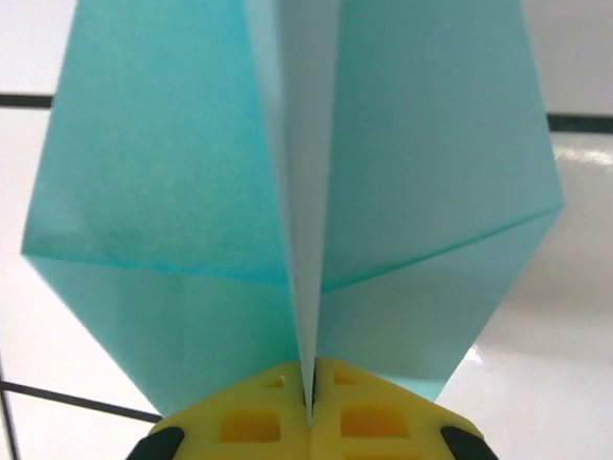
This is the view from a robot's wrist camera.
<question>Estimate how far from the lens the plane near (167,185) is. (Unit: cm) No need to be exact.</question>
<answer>Looks like 11 cm.</answer>
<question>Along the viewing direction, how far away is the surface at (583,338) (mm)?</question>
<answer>98 mm from the camera.</answer>
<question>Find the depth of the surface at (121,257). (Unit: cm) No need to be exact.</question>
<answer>Its depth is about 11 cm.</answer>
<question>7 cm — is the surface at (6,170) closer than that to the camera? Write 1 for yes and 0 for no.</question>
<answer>0</answer>
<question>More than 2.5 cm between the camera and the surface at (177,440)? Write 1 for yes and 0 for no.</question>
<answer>1</answer>
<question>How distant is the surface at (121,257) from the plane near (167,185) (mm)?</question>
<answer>26 mm or so.</answer>
